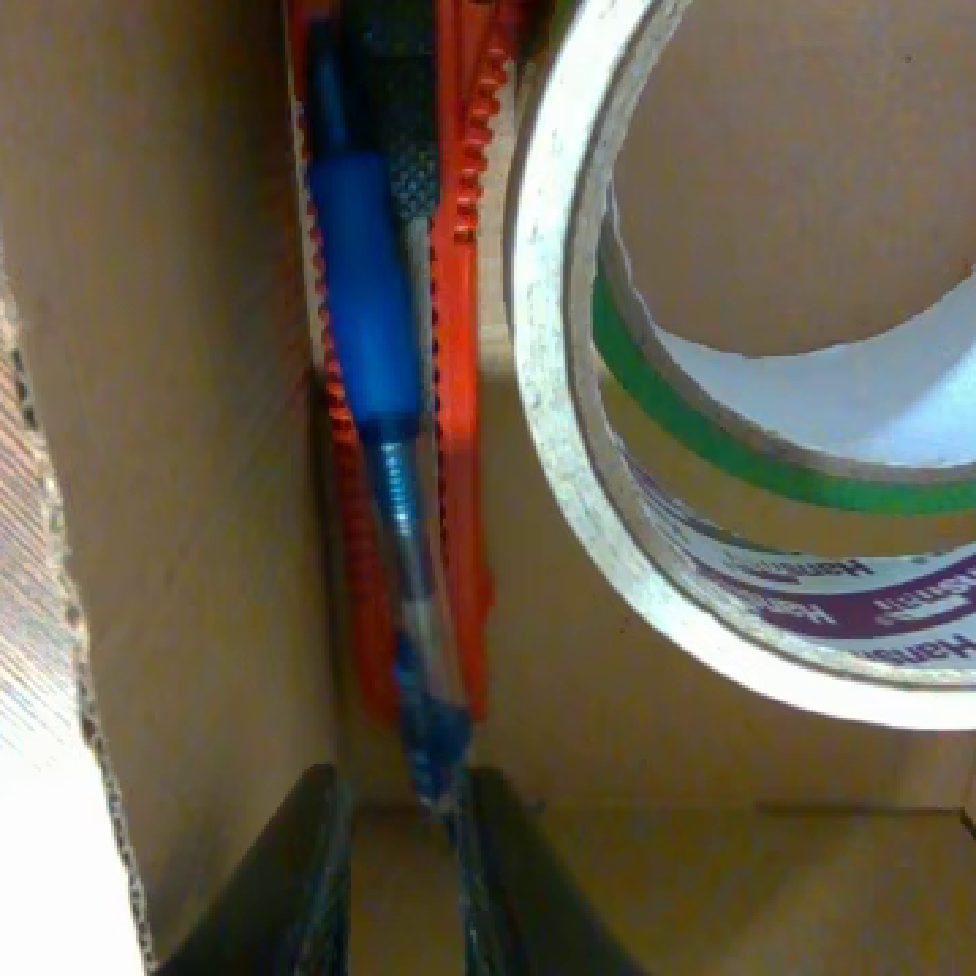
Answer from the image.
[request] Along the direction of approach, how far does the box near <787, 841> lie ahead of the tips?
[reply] approximately 6 centimetres
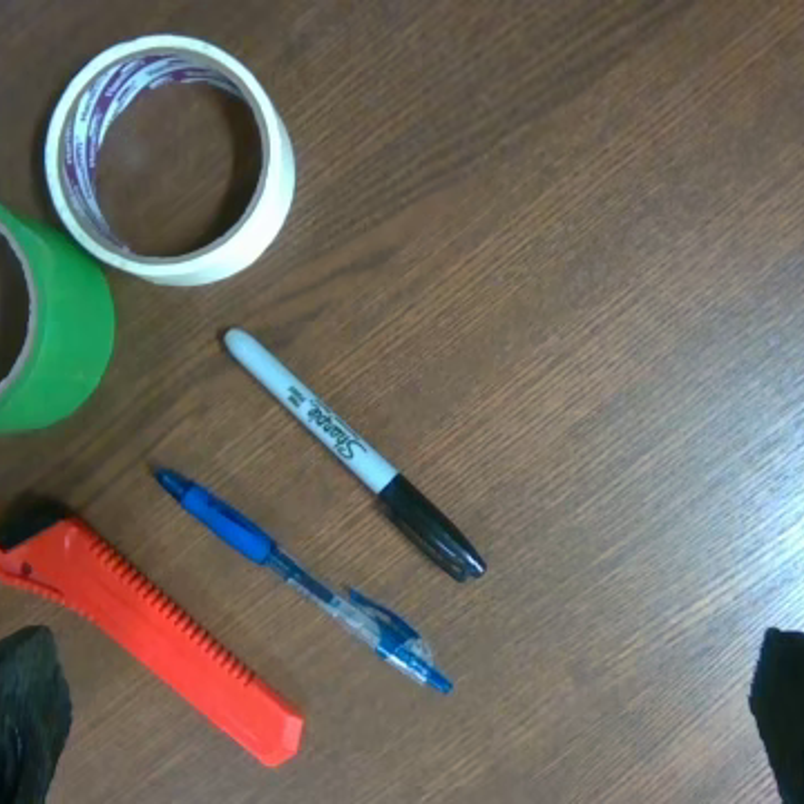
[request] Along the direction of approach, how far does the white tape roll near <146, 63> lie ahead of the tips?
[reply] approximately 23 centimetres
